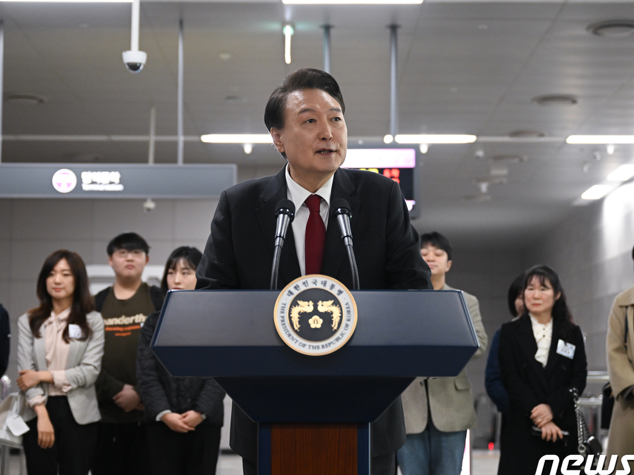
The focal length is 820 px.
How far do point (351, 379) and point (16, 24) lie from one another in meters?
5.87

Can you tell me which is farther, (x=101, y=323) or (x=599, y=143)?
(x=599, y=143)

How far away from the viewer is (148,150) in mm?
10003

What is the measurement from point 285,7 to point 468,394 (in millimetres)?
3242

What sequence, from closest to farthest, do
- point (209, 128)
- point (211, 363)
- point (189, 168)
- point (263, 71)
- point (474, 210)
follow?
1. point (211, 363)
2. point (189, 168)
3. point (263, 71)
4. point (209, 128)
5. point (474, 210)

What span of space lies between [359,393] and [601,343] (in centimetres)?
1221

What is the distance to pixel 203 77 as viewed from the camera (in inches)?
293

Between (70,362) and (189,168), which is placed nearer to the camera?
(70,362)

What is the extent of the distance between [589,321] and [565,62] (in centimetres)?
754

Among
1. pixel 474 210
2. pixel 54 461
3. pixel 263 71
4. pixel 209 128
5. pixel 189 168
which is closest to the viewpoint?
pixel 54 461

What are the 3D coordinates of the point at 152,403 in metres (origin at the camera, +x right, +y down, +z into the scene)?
(-0.75, 0.76, 3.78)

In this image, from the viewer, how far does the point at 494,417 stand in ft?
40.2

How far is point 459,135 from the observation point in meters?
9.37

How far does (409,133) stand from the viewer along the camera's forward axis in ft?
30.1

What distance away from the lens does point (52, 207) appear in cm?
1116

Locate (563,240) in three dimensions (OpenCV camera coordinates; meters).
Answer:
(4.56, 0.05, 15.26)

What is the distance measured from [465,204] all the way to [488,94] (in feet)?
19.4

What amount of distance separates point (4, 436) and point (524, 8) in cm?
442

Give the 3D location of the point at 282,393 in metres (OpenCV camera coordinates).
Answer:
(-0.05, 0.24, 1.26)

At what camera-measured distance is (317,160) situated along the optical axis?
1608 millimetres

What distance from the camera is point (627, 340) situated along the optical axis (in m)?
4.50

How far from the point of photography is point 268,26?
6.30 m

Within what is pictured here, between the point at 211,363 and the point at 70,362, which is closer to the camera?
the point at 211,363
